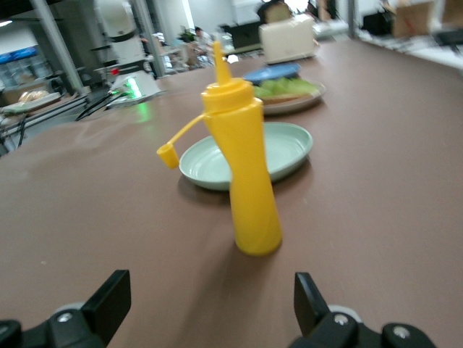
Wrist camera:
1. Does the end effector have to travel left to line up with the plate at (288, 141)?
No.
2. Tell me the end-effector-frame translation to the yellow bottle. Answer in a sentence.
Move the gripper 1.1 cm right, 9.6 cm up and 4.1 cm forward.
3. With 53 cm more along my pointing direction, would I still be short of the plate at (288, 141)?
No.
4. how about the plate at (288, 141), up or down from the tool axis in the gripper cam? Tell me briefly.
Move the hand up.
